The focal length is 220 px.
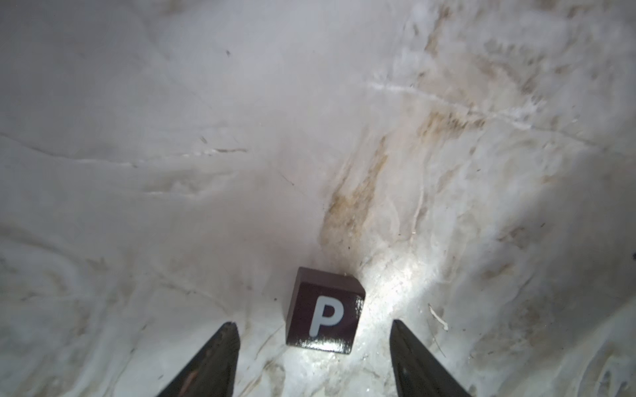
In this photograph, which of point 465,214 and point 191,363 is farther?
point 465,214

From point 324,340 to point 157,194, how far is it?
9.3 cm

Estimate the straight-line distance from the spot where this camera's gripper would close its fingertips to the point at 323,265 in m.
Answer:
0.03

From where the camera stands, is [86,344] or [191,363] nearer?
[191,363]

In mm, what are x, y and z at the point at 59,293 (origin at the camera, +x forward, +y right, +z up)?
(95, -109, -35)

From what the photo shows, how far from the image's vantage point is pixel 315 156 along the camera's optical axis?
10.2 cm

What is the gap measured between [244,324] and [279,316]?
1.6 centimetres

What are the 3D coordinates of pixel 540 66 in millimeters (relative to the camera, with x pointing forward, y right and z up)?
(112, 113, 65)

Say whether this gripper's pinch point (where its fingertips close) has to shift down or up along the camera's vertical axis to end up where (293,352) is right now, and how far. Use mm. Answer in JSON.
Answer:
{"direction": "down", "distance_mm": 19}

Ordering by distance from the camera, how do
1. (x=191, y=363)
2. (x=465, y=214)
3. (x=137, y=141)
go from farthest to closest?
1. (x=465, y=214)
2. (x=137, y=141)
3. (x=191, y=363)

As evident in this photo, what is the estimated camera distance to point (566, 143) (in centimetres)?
11.9

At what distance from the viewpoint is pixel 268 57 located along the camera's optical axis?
0.10m

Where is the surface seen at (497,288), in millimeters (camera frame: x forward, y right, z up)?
(123, 101, -43)

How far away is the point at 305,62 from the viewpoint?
9.7cm

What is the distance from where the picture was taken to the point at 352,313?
0.324ft

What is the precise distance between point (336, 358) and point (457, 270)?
3.05 inches

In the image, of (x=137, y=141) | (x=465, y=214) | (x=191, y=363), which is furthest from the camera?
(x=465, y=214)

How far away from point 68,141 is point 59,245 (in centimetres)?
4.1

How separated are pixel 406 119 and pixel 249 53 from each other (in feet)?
0.25

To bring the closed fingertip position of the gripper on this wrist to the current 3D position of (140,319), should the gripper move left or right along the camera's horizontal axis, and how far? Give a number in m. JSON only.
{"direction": "left", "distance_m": 0.078}

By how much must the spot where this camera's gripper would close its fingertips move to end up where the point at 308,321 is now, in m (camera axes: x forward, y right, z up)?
(0.002, -0.003, 0.003)

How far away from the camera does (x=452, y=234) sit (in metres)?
0.12

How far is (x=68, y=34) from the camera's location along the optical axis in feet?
0.28

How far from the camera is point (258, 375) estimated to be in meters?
0.11

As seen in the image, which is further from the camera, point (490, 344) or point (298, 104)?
point (490, 344)

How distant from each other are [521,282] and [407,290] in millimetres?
69

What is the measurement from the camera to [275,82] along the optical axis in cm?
9.7
